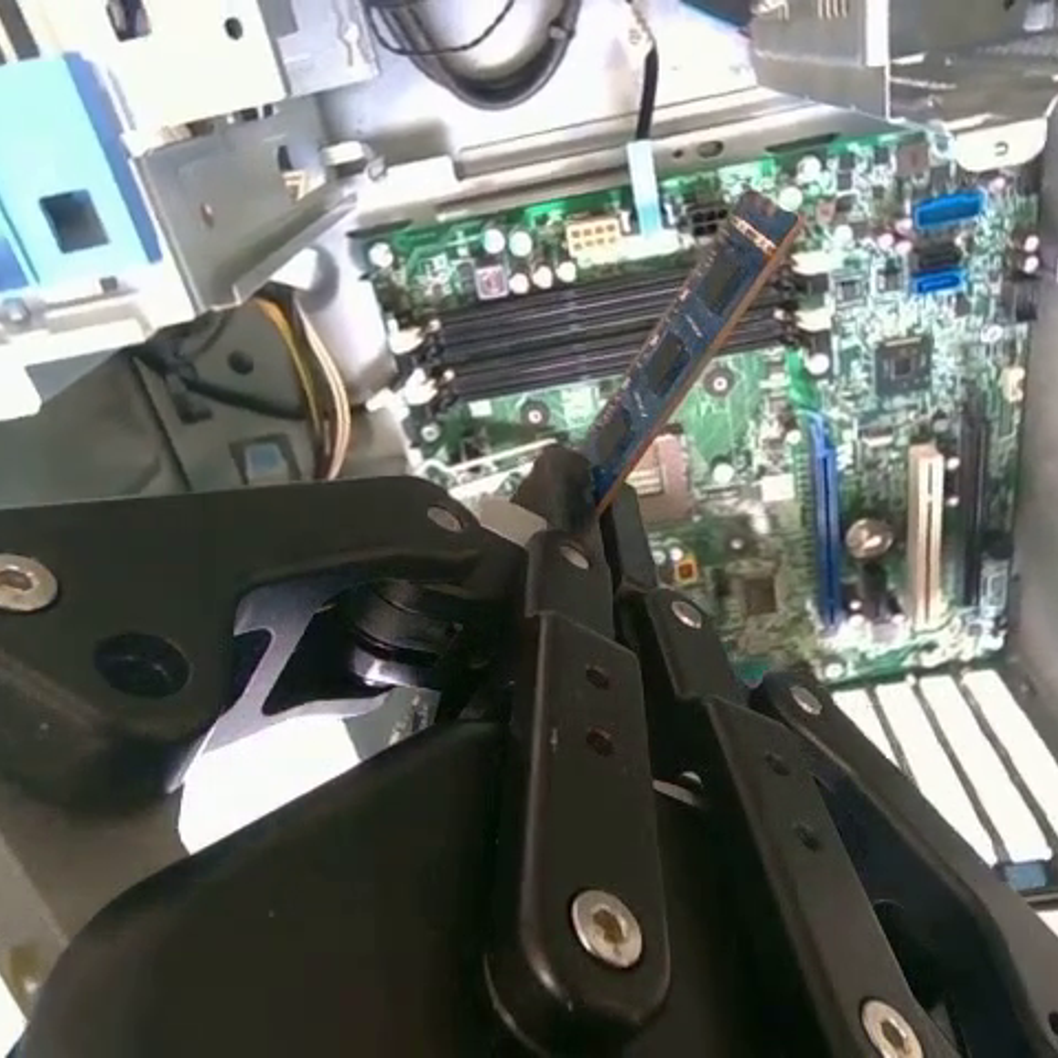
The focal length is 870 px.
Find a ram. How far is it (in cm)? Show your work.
Location: (695, 331)
Edge pixels: (591, 490), (775, 210)
Size in the image = √((775 - 591)² + (490 - 210)²) = 335 px
Real size ≈ 5.3 cm
Distance from the camera = focal length × real size / size in the image = 870 × 5.3 / 335 = 13.8 cm
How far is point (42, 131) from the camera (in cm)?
16.2
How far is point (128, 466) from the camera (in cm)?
34.3
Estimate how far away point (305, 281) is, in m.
0.305
